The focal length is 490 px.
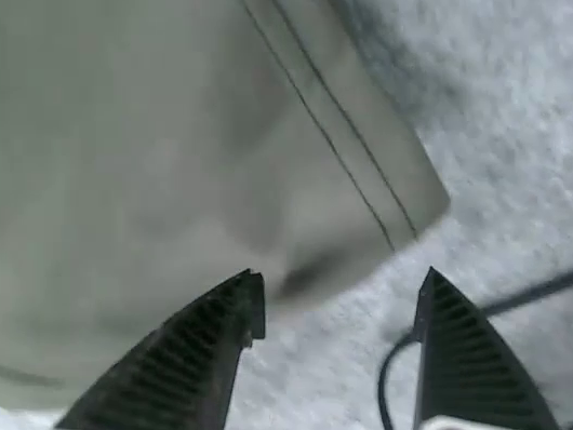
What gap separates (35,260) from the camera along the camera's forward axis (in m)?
0.178

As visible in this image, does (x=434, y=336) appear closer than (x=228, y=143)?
Yes

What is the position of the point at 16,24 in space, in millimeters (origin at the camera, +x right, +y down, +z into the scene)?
(-76, -54, 142)

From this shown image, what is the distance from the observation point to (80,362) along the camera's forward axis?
0.631ft

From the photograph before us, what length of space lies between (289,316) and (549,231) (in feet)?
0.303

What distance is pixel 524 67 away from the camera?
0.134 meters

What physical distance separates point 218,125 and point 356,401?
0.398 ft

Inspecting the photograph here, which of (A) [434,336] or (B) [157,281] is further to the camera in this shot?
(B) [157,281]

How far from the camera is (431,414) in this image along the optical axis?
3.23 inches

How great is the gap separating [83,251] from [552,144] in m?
0.155

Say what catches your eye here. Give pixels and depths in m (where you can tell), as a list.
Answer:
- olive shirt (143,128): 0.151 m
- black cable (384,391)

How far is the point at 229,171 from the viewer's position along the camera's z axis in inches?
6.27

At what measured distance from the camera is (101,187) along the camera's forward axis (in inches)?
6.36

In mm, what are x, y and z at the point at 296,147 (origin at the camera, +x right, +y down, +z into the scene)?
(3, -21, 154)

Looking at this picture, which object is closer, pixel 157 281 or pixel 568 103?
pixel 568 103

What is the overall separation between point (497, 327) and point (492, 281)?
2.0cm

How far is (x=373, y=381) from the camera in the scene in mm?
191

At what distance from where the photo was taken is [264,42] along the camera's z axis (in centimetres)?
14.1
